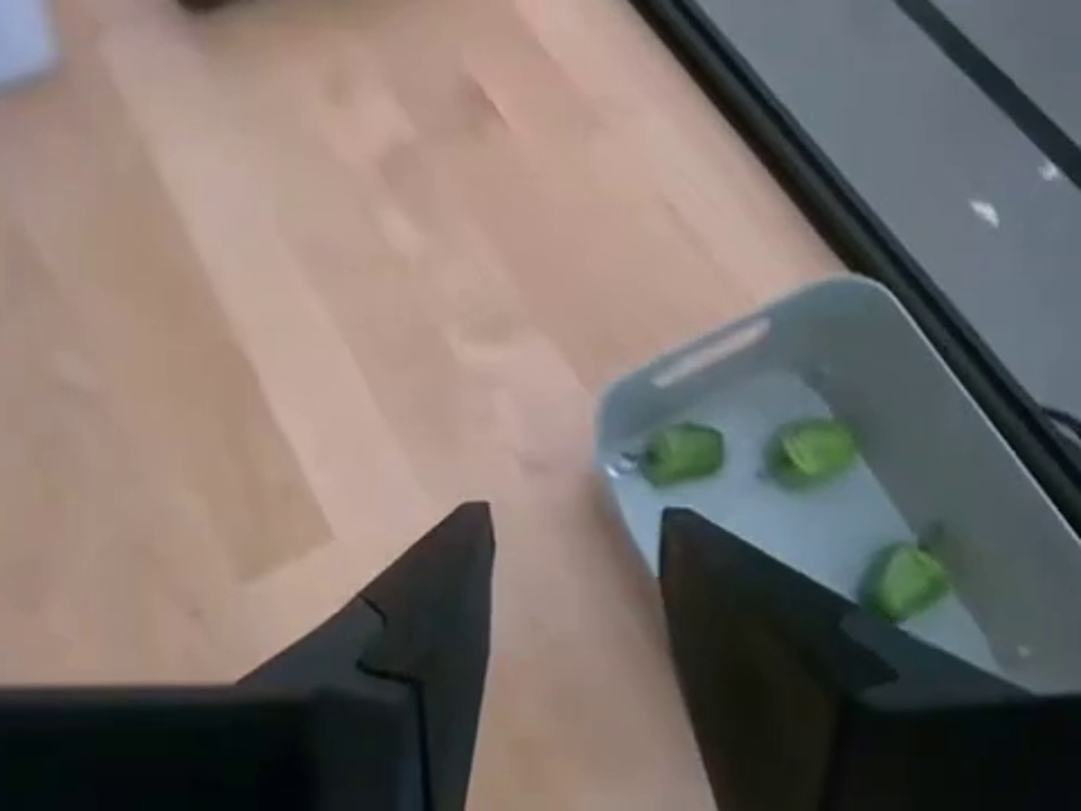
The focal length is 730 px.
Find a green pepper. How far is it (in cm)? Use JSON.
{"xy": [683, 453], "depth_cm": 33.1}
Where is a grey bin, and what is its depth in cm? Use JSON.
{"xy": [829, 357], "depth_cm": 33.7}
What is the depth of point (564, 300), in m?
0.385
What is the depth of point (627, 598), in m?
0.336
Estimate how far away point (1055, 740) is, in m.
0.040
